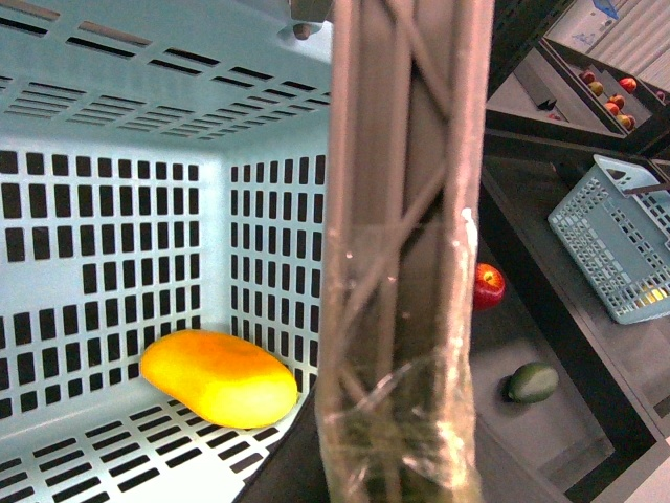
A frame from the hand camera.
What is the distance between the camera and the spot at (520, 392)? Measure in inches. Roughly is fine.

Roughly 26 in

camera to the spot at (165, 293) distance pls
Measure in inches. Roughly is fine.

Roughly 13 in

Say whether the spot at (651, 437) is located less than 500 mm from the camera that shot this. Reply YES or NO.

NO

